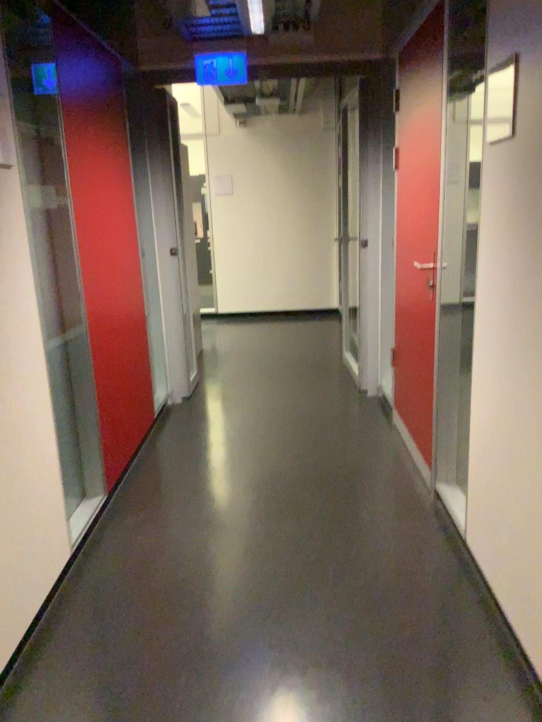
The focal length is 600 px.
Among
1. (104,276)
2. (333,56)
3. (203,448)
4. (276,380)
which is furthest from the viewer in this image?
(276,380)

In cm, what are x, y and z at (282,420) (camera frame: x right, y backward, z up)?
(8, -386, -43)

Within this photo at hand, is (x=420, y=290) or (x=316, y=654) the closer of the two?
(x=316, y=654)

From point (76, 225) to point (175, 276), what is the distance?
188cm

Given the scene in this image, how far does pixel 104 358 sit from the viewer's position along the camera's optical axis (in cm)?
284

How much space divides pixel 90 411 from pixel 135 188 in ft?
5.80

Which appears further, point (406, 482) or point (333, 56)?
point (333, 56)

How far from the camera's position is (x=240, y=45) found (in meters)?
3.69

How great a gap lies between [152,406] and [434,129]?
7.93 feet

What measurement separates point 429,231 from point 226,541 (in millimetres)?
1692

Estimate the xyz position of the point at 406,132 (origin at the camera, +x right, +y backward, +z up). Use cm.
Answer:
(66, -291, 107)

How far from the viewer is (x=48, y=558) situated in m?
2.08

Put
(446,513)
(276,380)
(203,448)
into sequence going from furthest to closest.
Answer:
(276,380)
(203,448)
(446,513)

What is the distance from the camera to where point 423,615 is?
6.54 feet

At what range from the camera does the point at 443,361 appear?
2537mm

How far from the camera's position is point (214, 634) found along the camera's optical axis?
6.34ft

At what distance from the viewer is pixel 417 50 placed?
2.64 metres

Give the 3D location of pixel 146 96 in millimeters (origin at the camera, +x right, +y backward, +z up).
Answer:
(-783, -3824, 1639)

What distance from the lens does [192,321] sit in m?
4.96

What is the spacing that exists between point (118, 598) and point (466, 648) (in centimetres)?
118

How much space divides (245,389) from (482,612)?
9.05 feet

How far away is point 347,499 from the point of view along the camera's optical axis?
9.14 ft

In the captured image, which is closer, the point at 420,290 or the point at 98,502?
the point at 98,502
